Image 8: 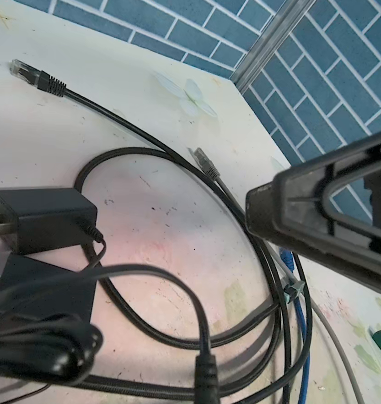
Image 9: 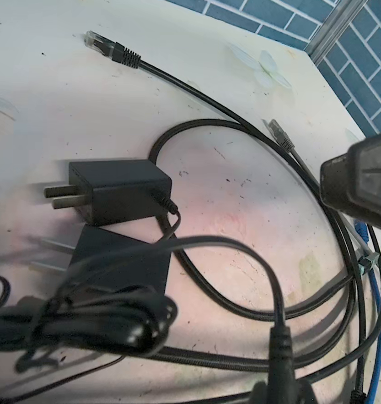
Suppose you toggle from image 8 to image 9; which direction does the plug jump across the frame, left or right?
right
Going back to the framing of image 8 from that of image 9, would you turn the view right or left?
right
